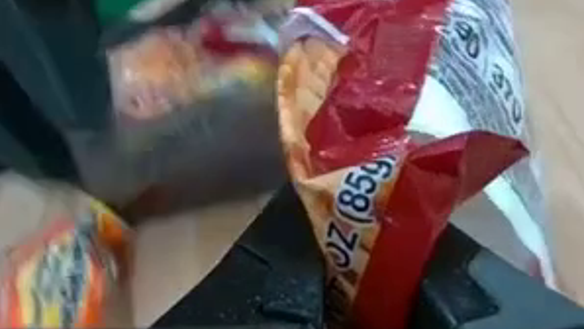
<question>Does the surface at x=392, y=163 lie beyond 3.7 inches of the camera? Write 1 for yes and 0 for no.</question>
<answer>0</answer>
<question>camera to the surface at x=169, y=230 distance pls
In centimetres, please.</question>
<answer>39.4 centimetres</answer>
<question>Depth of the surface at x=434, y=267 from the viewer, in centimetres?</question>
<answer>7.3 centimetres</answer>
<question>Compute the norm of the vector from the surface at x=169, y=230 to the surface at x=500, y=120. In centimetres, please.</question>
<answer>32.8 centimetres</answer>
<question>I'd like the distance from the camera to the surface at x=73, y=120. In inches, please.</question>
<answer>5.8 inches</answer>
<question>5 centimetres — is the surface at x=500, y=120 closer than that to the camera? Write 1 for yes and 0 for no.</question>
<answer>0</answer>
